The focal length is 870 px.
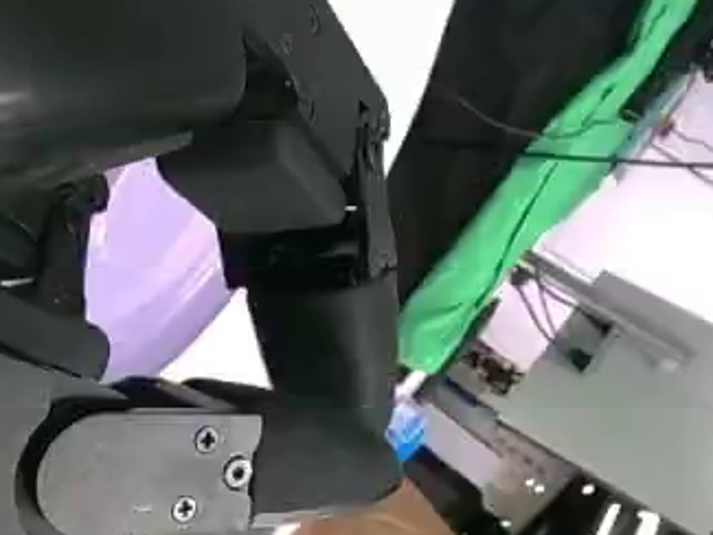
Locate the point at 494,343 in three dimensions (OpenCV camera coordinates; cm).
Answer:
(34.3, 19.5, 222.8)

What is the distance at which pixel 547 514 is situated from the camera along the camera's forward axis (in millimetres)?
5172

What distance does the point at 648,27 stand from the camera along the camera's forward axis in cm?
80.6

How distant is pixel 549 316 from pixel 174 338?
1233 mm

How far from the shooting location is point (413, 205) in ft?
3.140

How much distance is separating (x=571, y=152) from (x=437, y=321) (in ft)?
0.762

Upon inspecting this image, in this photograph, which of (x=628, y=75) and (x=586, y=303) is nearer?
(x=628, y=75)

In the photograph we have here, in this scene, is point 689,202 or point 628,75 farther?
point 689,202

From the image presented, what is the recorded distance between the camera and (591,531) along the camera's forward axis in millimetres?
4851

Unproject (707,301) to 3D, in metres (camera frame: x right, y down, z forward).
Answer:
(0.815, 0.085, 2.119)

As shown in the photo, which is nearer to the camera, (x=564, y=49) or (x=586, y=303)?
(x=564, y=49)

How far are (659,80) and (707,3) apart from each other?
10.5cm

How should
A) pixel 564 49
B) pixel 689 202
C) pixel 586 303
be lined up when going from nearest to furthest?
pixel 564 49, pixel 586 303, pixel 689 202

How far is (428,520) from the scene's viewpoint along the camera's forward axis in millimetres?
1624

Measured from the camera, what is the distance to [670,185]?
2066mm

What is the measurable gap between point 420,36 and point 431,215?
373 mm

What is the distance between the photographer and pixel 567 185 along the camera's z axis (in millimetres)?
1089

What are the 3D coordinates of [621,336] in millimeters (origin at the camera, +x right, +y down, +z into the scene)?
(444, 120, 1511)

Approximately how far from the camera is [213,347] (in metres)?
0.603

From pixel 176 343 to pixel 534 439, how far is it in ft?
3.244

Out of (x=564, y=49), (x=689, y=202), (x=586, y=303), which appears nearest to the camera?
(x=564, y=49)

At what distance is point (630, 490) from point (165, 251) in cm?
106.4

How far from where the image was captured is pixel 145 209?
14.44 inches
